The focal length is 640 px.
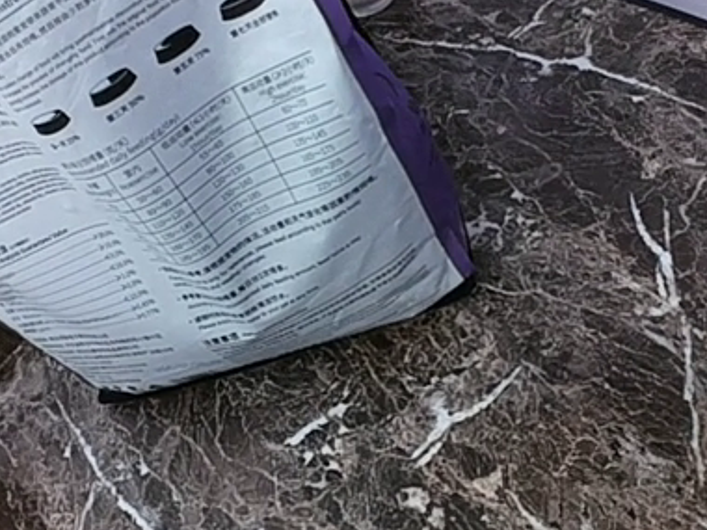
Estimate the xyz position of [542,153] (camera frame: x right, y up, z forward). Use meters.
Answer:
(0.118, 0.070, 0.386)

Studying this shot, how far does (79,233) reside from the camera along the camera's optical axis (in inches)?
10.30

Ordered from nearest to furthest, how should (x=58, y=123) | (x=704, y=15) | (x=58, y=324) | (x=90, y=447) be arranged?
(x=58, y=123), (x=58, y=324), (x=90, y=447), (x=704, y=15)

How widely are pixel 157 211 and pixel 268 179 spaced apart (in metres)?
0.047

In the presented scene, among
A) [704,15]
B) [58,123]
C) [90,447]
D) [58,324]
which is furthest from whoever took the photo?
[704,15]

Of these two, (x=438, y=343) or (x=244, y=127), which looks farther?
(x=438, y=343)

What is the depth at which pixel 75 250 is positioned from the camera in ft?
0.878

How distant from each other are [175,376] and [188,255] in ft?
0.354

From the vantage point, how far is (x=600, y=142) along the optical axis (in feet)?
1.224

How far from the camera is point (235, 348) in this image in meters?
0.308

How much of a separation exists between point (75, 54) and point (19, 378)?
33.4cm

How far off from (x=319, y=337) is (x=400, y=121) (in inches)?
4.80

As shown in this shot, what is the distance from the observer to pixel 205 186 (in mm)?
247

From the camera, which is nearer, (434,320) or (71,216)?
(71,216)

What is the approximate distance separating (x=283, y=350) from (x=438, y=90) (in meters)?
0.239

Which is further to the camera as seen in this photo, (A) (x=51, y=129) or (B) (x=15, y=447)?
(B) (x=15, y=447)

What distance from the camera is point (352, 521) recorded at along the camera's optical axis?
0.293 meters

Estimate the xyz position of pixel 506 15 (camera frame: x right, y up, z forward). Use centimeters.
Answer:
(12.3, 20.4, 48.4)

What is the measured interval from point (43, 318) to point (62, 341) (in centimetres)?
2.0

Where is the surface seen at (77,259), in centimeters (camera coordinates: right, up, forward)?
(-12.5, 0.2, 27.0)

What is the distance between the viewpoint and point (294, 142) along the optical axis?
0.241 metres

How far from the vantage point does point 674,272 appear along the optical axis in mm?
304

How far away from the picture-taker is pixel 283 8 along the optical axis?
0.212 meters
